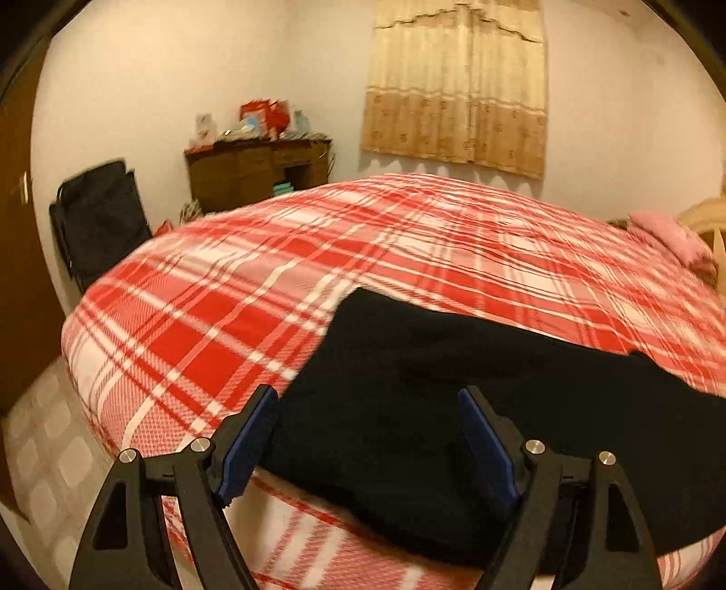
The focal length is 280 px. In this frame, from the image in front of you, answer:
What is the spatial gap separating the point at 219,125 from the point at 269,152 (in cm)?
64.3

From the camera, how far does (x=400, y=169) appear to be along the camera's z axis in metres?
2.18

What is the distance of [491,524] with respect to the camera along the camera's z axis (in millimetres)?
78

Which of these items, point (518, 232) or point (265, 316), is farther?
point (518, 232)

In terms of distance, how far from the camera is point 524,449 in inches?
2.60

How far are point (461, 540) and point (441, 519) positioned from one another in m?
0.01

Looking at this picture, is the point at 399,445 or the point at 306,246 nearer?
the point at 399,445

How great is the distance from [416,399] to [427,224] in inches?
13.98

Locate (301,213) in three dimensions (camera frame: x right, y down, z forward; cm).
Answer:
(-9.5, -14.6, 38.3)

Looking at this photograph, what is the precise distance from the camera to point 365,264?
0.26 meters

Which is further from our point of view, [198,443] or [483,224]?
[483,224]

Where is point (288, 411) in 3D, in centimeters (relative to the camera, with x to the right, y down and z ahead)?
(-3.6, 4.6, 12.1)

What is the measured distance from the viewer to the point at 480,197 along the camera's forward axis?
2.622 feet

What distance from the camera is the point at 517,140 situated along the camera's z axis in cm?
163.7

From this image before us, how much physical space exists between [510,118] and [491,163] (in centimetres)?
44.0

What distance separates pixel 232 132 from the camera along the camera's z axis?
147.7 cm

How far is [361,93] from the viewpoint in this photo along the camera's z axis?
1.91 metres
